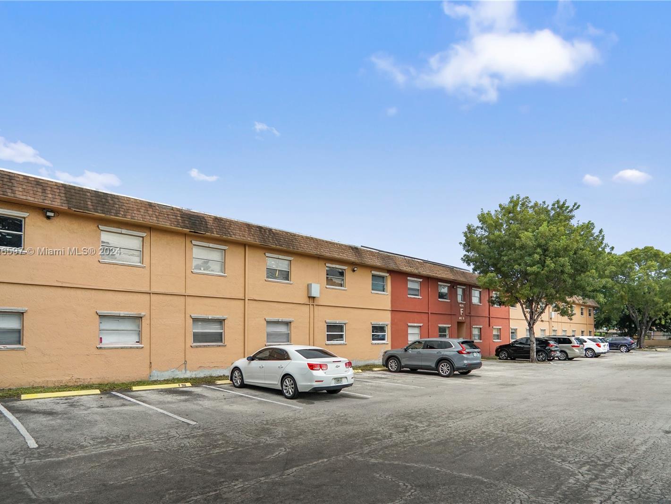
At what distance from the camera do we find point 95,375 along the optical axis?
15.4m

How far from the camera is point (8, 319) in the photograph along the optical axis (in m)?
14.0

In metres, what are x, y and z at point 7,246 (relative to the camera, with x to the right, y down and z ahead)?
(-9.02, -0.15, 14.12)

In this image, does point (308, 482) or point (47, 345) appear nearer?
point (308, 482)

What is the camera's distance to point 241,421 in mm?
10243

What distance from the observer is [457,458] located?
7.25m

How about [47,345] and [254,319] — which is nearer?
[47,345]

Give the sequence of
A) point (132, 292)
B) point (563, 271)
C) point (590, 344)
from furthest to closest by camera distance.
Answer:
1. point (590, 344)
2. point (563, 271)
3. point (132, 292)

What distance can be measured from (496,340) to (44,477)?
36.1 m

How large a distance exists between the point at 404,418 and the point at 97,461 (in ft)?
19.3

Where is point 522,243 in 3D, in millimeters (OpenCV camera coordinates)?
(11312, -493, 30267)

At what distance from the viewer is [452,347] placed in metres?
20.4

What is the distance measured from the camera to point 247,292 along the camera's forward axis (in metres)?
19.9

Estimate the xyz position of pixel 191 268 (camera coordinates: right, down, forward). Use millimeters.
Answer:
(-5183, 591, 18334)

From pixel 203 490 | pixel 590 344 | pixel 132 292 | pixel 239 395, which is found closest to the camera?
pixel 203 490

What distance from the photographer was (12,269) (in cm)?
1410

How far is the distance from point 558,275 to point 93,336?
25489 mm

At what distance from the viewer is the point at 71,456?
7.54m

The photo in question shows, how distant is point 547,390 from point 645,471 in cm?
978

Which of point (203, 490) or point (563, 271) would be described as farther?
point (563, 271)

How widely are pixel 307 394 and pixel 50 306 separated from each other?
780 cm

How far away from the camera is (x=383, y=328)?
89.7ft

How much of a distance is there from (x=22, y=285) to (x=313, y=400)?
28.5ft
